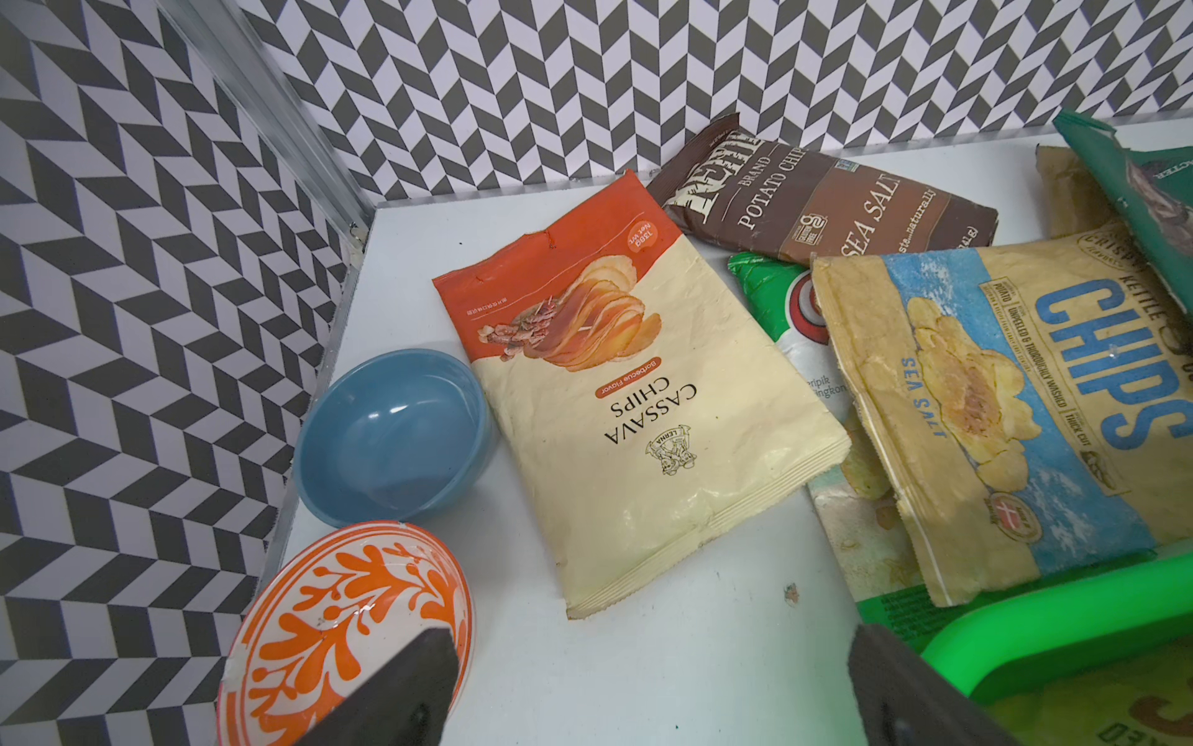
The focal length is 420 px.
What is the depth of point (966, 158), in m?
0.424
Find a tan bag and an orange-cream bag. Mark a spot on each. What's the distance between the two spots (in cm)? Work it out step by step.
Tan bag: pixel (1016, 363), depth: about 28.6 cm
Orange-cream bag: pixel (665, 423), depth: about 25.6 cm
Difference in the image plane: about 24.5 cm
Depth difference = 28.6 - 25.6 = 3.0 cm
Straight-line distance = sqrt(difference in the image plane^2 + depth difference^2) = sqrt(24.5^2 + 3.0^2) = 24.7 cm
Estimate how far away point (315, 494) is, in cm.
25.1
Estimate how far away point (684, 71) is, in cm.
36.5
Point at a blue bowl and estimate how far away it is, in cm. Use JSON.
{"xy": [395, 439], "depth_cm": 30.1}
